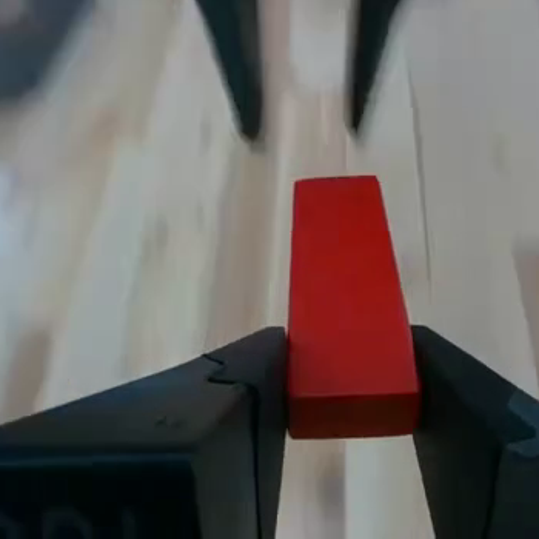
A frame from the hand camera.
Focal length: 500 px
- In the real world, how wide is the red wedge block in mm?
- 24 millimetres
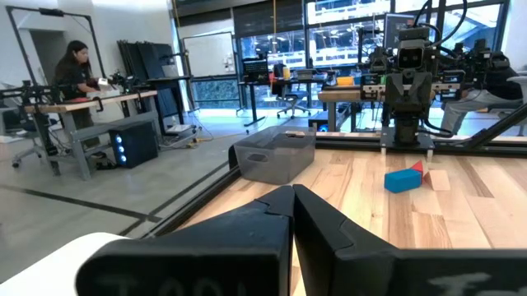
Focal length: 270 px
- In the real world, how wide is the blue block in mm?
- 39 millimetres
